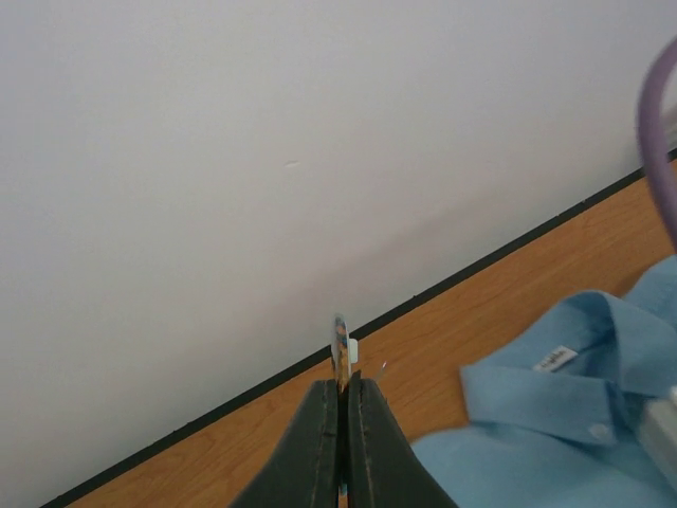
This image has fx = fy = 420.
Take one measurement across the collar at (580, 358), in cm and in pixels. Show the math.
Physical size ≈ 11.8 cm
Edges: (559, 304), (613, 443)
Size in pixels = sqrt((613 - 559)^2 + (443 - 304)^2) = 149 px
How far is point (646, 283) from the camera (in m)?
0.36
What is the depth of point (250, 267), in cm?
37.5
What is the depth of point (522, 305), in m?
0.41
